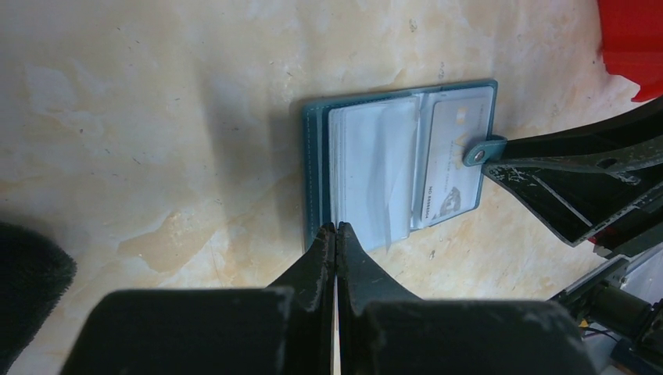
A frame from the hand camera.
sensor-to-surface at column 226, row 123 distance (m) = 0.16
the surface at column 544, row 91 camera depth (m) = 0.28
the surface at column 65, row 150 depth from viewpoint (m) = 0.13
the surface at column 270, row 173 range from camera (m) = 0.18
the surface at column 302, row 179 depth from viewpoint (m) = 0.19
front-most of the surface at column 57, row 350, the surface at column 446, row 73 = surface at column 57, row 350
